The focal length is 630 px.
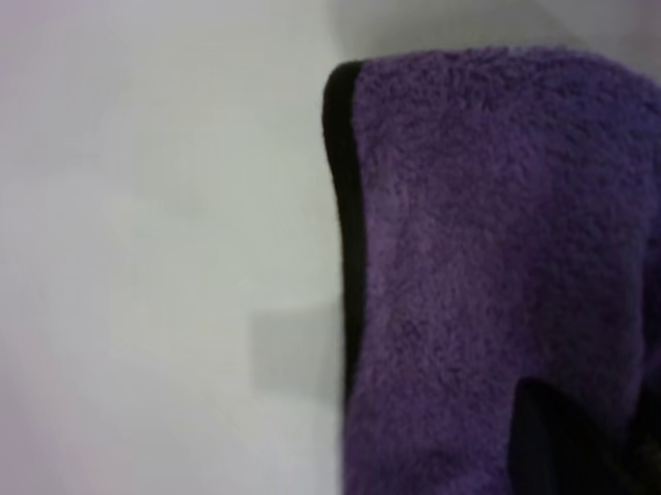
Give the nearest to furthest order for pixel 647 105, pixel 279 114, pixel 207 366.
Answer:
pixel 647 105 < pixel 279 114 < pixel 207 366

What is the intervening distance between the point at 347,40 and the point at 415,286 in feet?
0.214

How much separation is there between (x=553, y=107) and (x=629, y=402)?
5.5 cm

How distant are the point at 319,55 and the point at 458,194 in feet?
0.192

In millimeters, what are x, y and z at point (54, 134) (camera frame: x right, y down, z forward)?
(-70, -31, 164)

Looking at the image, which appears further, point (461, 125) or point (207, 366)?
point (207, 366)

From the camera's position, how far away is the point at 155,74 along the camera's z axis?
0.515 feet

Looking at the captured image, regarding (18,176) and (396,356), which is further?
(18,176)

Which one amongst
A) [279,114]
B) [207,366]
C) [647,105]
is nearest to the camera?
[647,105]

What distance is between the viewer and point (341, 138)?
0.371ft

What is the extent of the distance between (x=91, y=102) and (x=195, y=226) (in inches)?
1.59

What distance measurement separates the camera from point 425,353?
0.122m

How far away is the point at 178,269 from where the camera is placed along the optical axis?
0.170 m

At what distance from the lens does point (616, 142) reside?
108mm

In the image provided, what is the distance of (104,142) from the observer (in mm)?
163

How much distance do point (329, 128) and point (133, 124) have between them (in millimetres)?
69

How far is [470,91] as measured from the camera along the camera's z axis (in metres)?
0.108

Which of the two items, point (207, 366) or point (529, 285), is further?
point (207, 366)

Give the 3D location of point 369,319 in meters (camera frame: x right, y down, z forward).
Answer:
(0.009, 0.013, 0.122)

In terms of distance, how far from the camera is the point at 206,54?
0.506ft

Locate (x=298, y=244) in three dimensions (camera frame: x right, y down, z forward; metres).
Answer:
(-0.007, -0.002, 0.164)

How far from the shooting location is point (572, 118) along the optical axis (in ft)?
0.355

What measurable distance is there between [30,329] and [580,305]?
0.479 ft
